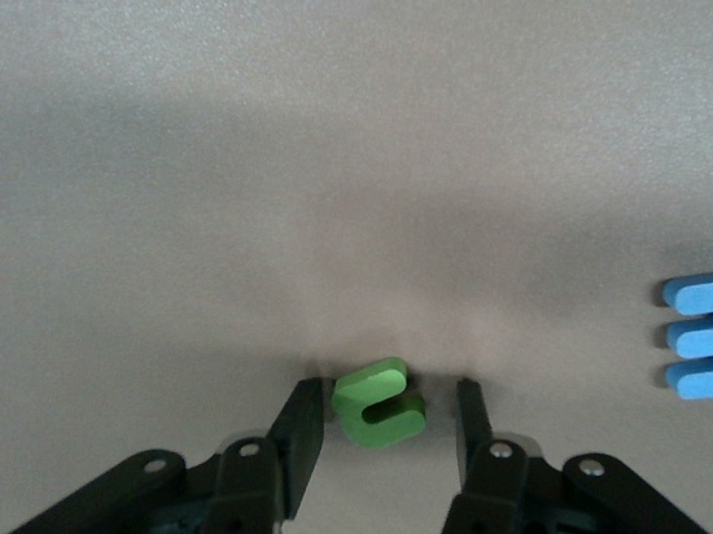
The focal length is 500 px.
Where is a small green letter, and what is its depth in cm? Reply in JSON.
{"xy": [377, 402], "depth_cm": 15.5}
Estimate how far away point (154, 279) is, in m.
0.147
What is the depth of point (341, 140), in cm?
13.9
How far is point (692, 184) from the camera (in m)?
0.142
